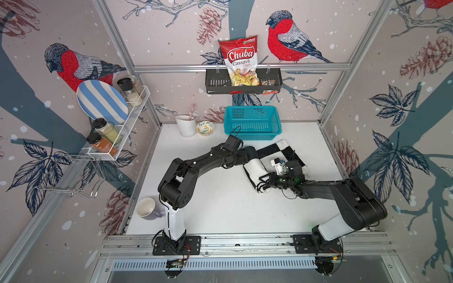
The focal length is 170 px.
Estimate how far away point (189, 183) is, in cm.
50.5
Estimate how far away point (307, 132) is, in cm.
120.2
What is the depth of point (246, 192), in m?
0.918
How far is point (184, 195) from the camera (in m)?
0.503
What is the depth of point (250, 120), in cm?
124.9
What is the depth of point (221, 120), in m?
1.266
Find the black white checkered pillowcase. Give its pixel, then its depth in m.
(258, 165), 0.931 m
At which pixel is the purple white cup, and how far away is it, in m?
(147, 205), 0.778 m
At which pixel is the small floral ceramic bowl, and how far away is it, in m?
(205, 128), 1.194 m
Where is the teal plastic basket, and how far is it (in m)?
(249, 123), 1.232 m
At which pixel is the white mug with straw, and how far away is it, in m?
(186, 123), 1.062 m
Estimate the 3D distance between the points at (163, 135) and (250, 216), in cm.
76.7
